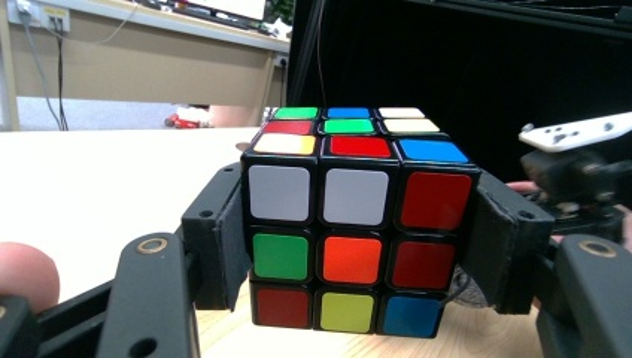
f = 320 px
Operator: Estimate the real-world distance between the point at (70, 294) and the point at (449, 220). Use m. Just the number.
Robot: 0.242
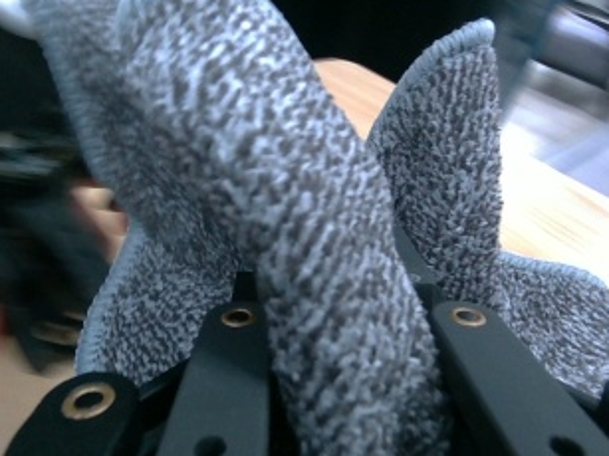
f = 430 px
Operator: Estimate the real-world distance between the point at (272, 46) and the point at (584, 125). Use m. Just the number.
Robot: 3.040
